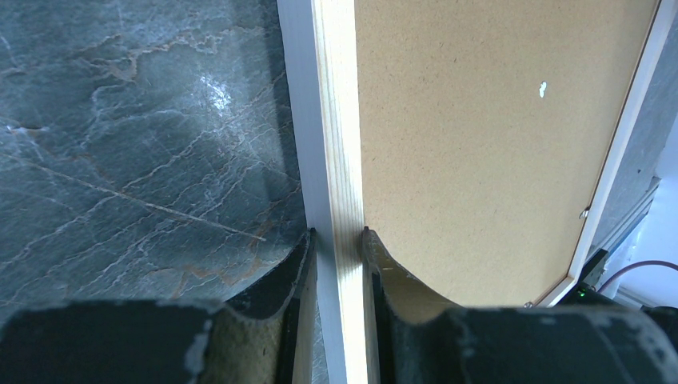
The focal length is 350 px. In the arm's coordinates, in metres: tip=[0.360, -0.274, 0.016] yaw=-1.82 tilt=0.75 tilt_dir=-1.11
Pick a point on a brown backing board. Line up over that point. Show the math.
Brown backing board: pixel (484, 154)
Going straight down, the gripper lands at: (330, 228)
Gap right in the image ≈ 0.107 m
Gap up in the image ≈ 0.016 m
Image right, in the arm's axes = (cos(yaw), sin(yaw)) = (cos(-1.82), sin(-1.82)) = (-0.247, -0.969)
Image up, in the arm's axes = (-sin(yaw), cos(yaw)) = (0.969, -0.247)
Move = gap right × image right + gap up × image up = 0.107 × (-0.247, -0.969) + 0.016 × (0.969, -0.247) = (-0.011, -0.108) m
Target = tip + move = (0.360, -0.274) + (-0.011, -0.108) = (0.349, -0.382) m
Length of the move = √((-0.011)² + (-0.108)²) = 0.109 m
Lined up already (within 0.02 m)? 0.109 ≥ 0.02, so no
